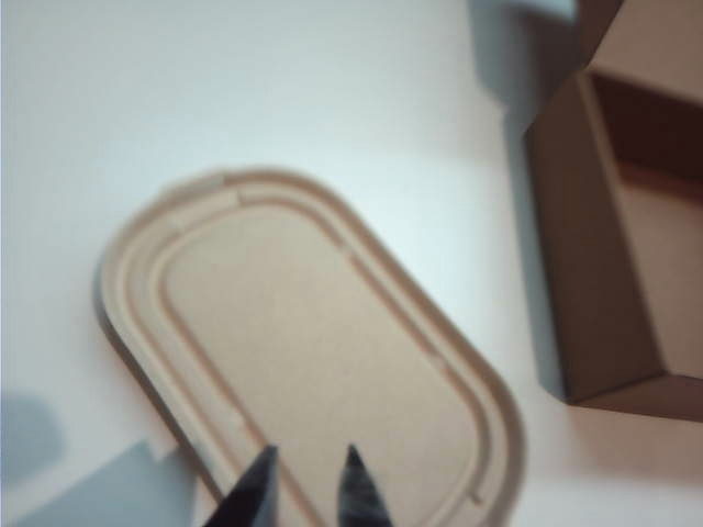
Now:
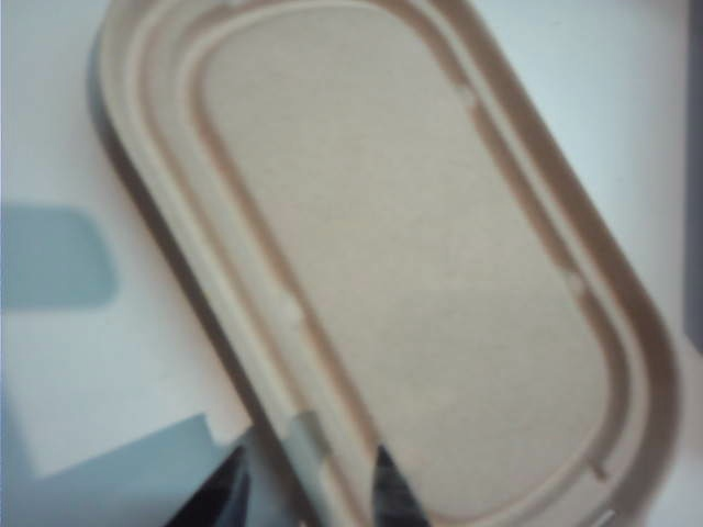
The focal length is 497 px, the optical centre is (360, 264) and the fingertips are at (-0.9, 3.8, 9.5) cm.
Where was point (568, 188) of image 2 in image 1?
[422, 299]
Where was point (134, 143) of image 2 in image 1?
[124, 328]
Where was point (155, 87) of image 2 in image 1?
[135, 290]
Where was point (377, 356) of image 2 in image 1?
[298, 439]
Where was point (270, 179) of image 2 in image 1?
[215, 334]
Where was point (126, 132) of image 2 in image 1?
[119, 322]
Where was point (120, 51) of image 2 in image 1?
[112, 274]
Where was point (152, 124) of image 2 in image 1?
[134, 314]
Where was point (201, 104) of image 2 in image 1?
[165, 295]
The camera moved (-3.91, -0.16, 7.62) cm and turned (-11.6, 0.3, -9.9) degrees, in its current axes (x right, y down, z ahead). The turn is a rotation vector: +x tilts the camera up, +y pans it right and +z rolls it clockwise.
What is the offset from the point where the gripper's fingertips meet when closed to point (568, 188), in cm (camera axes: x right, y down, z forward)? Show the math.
Same point in image 1: (422, 299)
Lens distortion: small
With the camera's turn undone = (422, 299) rotated by (11.6, -0.3, 9.9) degrees = (421, 208)
Disparity in x = 421 − 568 = -147 px
Pixels from centre = 421 − 360 = 61 px
Depth = (focal length × move right − pixels from centre × move ahead) ÷ disparity = (497 × (-3.91) − 61 × 7.62) ÷ (-147) = (-1943.27 − 464.82) ÷ (-147) = -2408.09 ÷ (-147) = 16.4 cm
Right of the camera = (x − centre x) × depth ÷ focal length = (568 − 360) × 16.4 ÷ 497 = 6.9 cm
Down from the camera = (y − centre y) × depth ÷ focal length = (188 − 264) × 16.4 ÷ 497 = -2.5 cm
Offset = (right, down, depth) − fingertips = (6.9, -2.5, 16.4) − (-0.9, 3.8, 9.5) = (7.8, -6.3, 6.9) cm
If I closed now, would that point be between the fingertips? no
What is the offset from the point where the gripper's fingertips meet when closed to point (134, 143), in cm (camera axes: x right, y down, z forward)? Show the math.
Same point in image 1: (124, 328)
Lens distortion: small
With the camera's turn undone = (124, 328) rotated by (11.6, -0.3, 9.9) degrees = (121, 185)
Disparity in y = 185 − 143 = 42 px
Pixels from centre = 185 − 264 = -79 px
Depth = (focal length × move down − pixels from centre × move ahead) ÷ disparity = (497 × (-0.16) − (-79) × 7.62) ÷ 42 = (-79.52 − (-601.98)) ÷ 42 = 522.46 ÷ 42 = 12.4 cm
Right of the camera = (x − centre x) × depth ÷ focal length = (134 − 360) × 12.4 ÷ 497 = -5.6 cm
Down from the camera = (y − centre y) × depth ÷ focal length = (143 − 264) × 12.4 ÷ 497 = -3.0 cm
Offset = (right, down, depth) − fingertips = (-5.6, -3.0, 12.4) − (-0.9, 3.8, 9.5) = (-4.7, -6.8, 2.9) cm
If I closed now, would that point be between the fingertips? no
